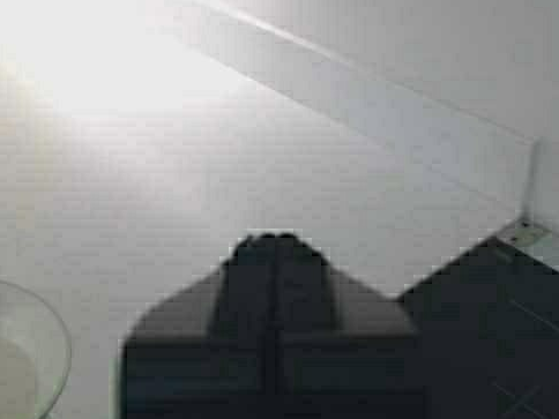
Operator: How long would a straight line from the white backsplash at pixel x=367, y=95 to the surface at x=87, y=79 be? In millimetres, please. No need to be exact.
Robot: roughly 483 millimeters
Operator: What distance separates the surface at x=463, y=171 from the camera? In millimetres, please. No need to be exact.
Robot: It's 894 millimeters away.
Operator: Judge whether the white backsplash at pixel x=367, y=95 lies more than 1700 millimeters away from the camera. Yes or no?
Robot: no
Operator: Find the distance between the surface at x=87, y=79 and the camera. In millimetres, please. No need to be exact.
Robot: It's roughly 1199 millimeters from the lens.
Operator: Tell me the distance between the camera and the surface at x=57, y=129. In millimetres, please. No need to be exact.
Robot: Around 1064 millimeters.
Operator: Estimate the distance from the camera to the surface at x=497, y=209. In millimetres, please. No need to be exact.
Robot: Depth: 861 millimeters.
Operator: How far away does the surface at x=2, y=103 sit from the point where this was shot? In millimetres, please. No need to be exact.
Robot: About 1142 millimeters from the camera.
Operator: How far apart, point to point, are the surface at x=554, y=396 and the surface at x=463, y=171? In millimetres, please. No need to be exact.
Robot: I get 335 millimeters.
